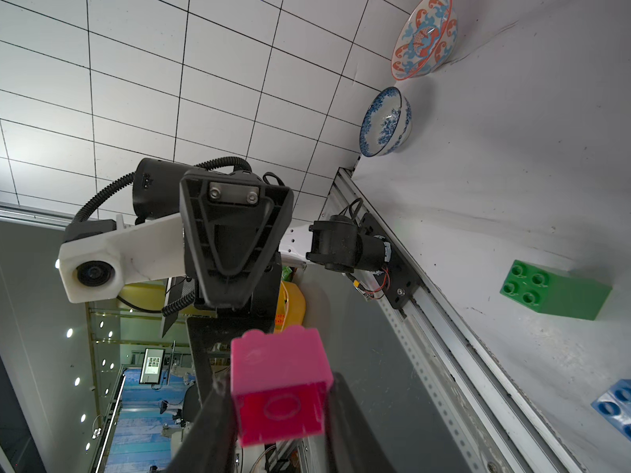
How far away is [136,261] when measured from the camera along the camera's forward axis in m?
0.175

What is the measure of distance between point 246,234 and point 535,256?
32.2 centimetres

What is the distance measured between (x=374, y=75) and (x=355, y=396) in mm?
655

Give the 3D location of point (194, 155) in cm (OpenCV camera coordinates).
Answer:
(-31.2, -19.5, 64.5)

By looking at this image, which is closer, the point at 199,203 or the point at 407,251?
the point at 199,203

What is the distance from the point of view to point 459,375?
367mm

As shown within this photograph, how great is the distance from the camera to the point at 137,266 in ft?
0.578

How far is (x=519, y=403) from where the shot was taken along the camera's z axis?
1.006 feet

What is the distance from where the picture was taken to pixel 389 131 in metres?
0.519

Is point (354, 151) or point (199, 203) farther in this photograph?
point (354, 151)

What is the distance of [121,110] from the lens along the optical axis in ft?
1.809

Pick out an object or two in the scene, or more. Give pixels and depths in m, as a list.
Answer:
- pink brick (277, 393): 0.075 m

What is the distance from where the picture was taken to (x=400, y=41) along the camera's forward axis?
0.506m

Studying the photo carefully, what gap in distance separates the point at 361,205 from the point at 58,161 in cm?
74.6

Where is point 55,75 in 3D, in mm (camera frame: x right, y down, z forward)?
(-543, -314, 487)

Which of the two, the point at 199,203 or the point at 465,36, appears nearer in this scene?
the point at 199,203

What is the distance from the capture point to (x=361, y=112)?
68.3 cm

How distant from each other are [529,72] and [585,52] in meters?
0.049
